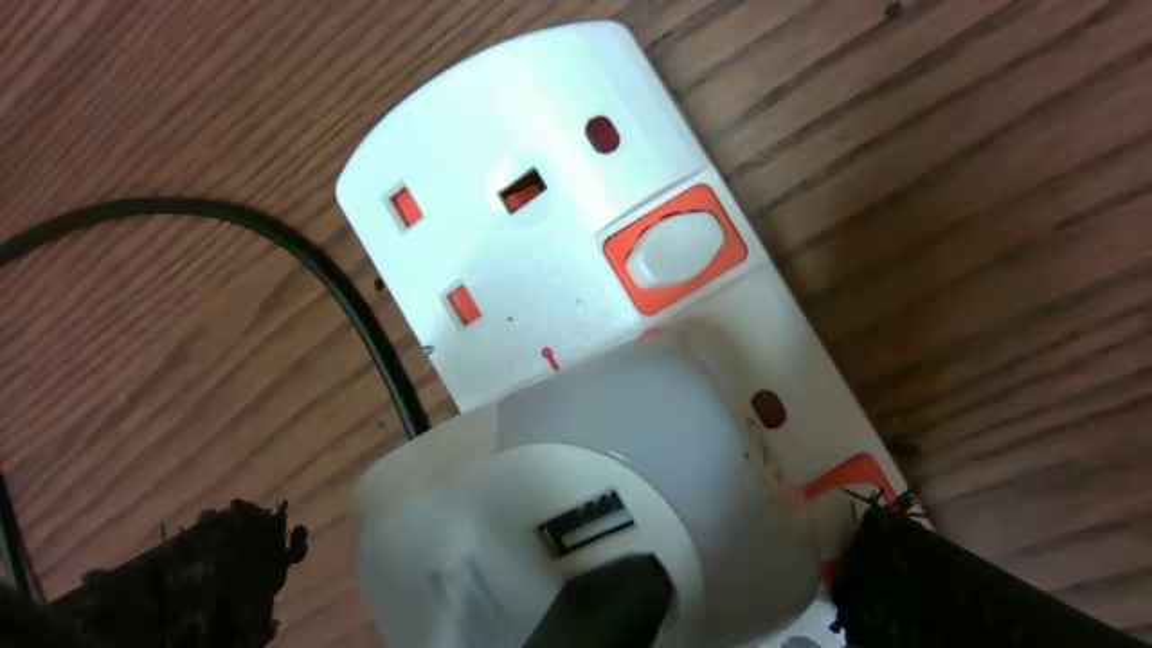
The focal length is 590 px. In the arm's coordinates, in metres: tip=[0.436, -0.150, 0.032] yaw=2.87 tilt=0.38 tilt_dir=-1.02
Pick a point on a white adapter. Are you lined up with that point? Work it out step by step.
White adapter: at (539, 470)
Where the gripper would land: (569, 535)
Error right in the picture ≈ 0.001 m
Error up in the picture ≈ 0.019 m
Picture right, in the arm's axes = (cos(yaw), sin(yaw)) = (cos(2.87), sin(2.87)) = (-0.963, 0.268)
Picture up, in the arm's axes = (-sin(yaw), cos(yaw)) = (-0.268, -0.963)
Move = error right · picture right + error up · picture up = 0.001 · (-0.963, 0.268) + 0.019 · (-0.268, -0.963) = (-0.006, -0.018) m
Target = tip + move = (0.436, -0.150) + (-0.006, -0.018) = (0.430, -0.168) m
Length of the move = √((-0.006)² + (-0.018)²) = 0.019 m
Lined up (within 0.02 m)? 0.019 < 0.02, so yes
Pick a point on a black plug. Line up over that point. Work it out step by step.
Black plug: at (620, 591)
Where the gripper would land: (569, 535)
Error right in the picture ≈ 0.014 m
Error up in the picture ≈ 0.007 m (measured parallel to the ground, though from here the point appears below the landing spot)
Picture right, in the arm's axes = (cos(yaw), sin(yaw)) = (cos(2.87), sin(2.87)) = (-0.963, 0.268)
Picture up, in the arm's axes = (-sin(yaw), cos(yaw)) = (-0.268, -0.963)
Move = error right · picture right + error up · picture up = 0.014 · (-0.963, 0.268) + 0.007 · (-0.268, -0.963) = (-0.015, -0.003) m
Target = tip + move = (0.436, -0.150) + (-0.015, -0.003) = (0.421, -0.153) m
Length of the move = √((-0.015)² + (-0.003)²) = 0.015 m
Lined up before the move (within 0.02 m)? 0.015 < 0.02, so yes
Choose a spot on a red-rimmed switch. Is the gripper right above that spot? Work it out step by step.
Red-rimmed switch: at (672, 252)
Where the gripper would land: (569, 535)
Error right in the picture ≈ 0.013 m
Error up in the picture ≈ 0.045 m
Picture right, in the arm's axes = (cos(yaw), sin(yaw)) = (cos(2.87), sin(2.87)) = (-0.963, 0.268)
Picture up, in the arm's axes = (-sin(yaw), cos(yaw)) = (-0.268, -0.963)
Move = error right · picture right + error up · picture up = 0.013 · (-0.963, 0.268) + 0.045 · (-0.268, -0.963) = (-0.025, -0.040) m
Target = tip + move = (0.436, -0.150) + (-0.025, -0.040) = (0.411, -0.190) m
Length of the move = √((-0.025)² + (-0.040)²) = 0.047 m
Lined up (within 0.02 m)? 0.047 ≥ 0.02, so no
